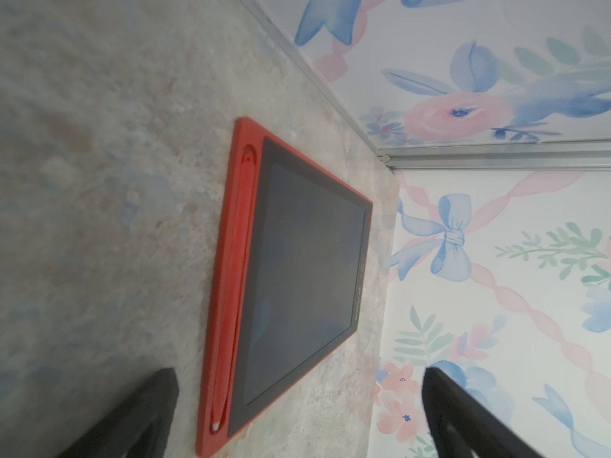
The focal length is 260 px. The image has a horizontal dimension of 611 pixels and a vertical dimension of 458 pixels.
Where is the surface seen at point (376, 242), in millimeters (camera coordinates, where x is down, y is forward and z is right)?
(18, 359, 98)

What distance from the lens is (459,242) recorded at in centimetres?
45.2

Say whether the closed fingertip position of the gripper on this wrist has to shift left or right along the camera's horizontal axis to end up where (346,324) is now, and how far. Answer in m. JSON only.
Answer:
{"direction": "right", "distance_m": 0.044}

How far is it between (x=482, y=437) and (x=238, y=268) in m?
0.10

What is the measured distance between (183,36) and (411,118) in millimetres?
332

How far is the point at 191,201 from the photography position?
0.10 m

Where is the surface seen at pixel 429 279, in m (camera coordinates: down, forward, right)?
(0.088, 0.472, 0.226)

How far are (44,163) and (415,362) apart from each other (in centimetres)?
55.6

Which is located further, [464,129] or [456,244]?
[456,244]

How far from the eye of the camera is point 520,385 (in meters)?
0.41

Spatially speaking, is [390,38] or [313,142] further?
[390,38]

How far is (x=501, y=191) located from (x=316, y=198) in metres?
0.40

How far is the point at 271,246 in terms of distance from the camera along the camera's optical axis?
0.462ft

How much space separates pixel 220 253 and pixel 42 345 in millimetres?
58

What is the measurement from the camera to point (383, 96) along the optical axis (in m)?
0.31

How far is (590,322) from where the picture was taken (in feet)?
1.24

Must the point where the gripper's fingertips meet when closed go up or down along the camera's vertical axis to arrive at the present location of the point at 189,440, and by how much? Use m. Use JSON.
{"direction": "down", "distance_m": 0.033}

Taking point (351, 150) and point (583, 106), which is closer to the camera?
point (351, 150)

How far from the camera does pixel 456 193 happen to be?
1.498 ft

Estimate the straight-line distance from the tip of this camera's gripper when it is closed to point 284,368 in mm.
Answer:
77

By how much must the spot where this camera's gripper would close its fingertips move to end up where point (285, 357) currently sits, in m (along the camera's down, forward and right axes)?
(0.025, 0.069, -0.011)

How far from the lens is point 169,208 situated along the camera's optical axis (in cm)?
9.1

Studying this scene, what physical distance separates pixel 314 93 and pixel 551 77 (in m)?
0.23

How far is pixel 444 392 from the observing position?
8.0cm

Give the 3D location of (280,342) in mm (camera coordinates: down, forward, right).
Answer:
(66, 157, -15)

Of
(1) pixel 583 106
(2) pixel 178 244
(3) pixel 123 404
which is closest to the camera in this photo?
(3) pixel 123 404

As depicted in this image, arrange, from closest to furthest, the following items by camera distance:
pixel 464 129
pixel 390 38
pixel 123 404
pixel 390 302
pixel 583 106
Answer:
pixel 123 404 → pixel 390 38 → pixel 583 106 → pixel 464 129 → pixel 390 302
